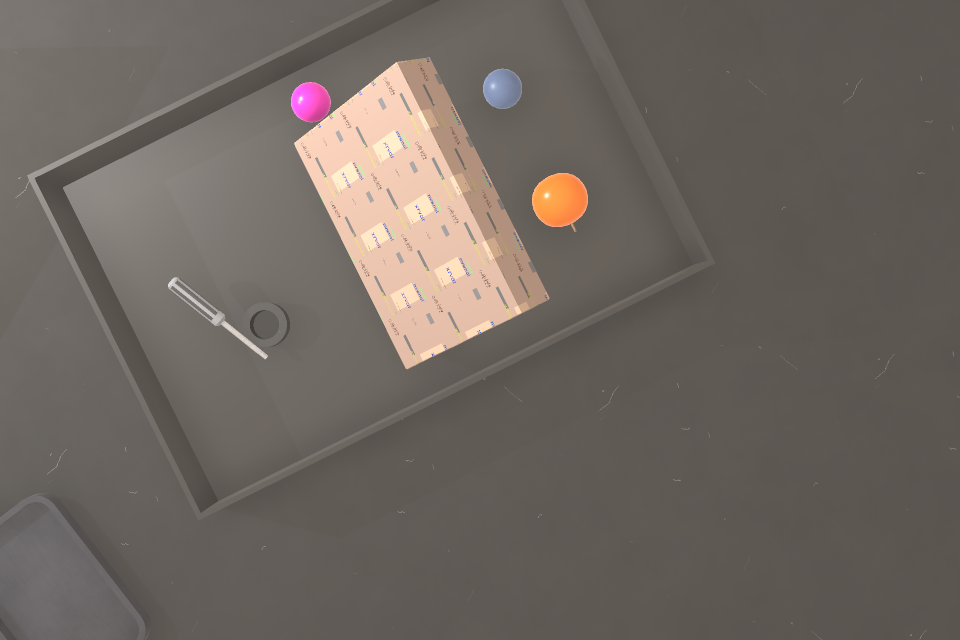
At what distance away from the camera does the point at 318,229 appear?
1.135m

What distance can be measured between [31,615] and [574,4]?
893 mm

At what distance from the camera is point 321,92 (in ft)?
3.606

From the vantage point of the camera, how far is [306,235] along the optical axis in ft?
3.722

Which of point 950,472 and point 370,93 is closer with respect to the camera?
point 370,93

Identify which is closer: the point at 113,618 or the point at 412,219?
the point at 412,219

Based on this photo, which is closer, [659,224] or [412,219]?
[412,219]

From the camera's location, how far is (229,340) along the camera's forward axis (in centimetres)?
113.4

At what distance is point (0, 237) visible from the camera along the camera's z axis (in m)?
1.137

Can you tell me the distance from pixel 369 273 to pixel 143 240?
10.37 inches

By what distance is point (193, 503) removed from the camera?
106.1 cm

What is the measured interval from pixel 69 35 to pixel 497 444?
2.161ft

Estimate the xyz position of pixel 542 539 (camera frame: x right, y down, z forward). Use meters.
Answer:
(0.070, 0.244, 1.137)

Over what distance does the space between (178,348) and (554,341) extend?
0.418 m

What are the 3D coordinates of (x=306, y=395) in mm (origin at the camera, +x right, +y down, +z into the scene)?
(-192, 84, 1134)

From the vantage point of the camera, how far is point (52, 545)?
1132mm

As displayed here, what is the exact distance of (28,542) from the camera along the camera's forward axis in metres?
1.132
